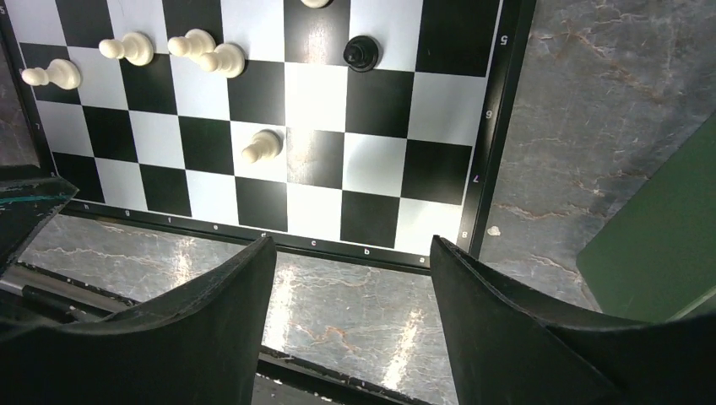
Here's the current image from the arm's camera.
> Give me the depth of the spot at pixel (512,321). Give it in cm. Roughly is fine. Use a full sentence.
From where the picture was taken, the spot at pixel (512,321) is about 7 cm away.
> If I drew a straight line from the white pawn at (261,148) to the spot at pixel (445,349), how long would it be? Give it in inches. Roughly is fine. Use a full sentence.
The actual distance between the white pawn at (261,148) and the spot at pixel (445,349) is close to 7 in.
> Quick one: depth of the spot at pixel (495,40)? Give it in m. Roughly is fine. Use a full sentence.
Relative to the camera, the spot at pixel (495,40) sits at a depth of 0.16 m.
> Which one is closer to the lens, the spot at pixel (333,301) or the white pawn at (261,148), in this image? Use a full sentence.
Between the white pawn at (261,148) and the spot at pixel (333,301), the nearer to the camera turns out to be the white pawn at (261,148).
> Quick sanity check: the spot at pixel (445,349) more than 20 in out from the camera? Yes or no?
No
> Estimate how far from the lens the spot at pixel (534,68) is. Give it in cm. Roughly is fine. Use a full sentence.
From the viewpoint of this photo, the spot at pixel (534,68) is 17 cm away.
